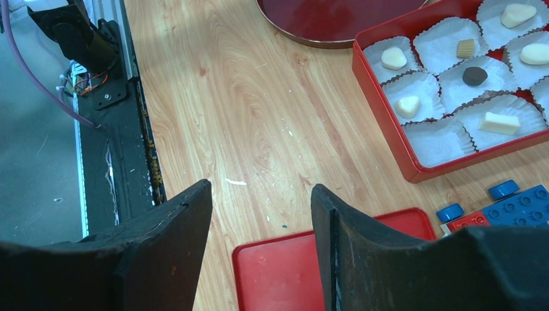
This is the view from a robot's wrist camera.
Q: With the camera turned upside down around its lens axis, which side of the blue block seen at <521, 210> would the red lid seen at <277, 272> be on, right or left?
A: Right.
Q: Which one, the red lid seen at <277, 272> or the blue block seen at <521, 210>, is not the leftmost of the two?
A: The blue block.
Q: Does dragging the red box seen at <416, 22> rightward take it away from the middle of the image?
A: Yes.
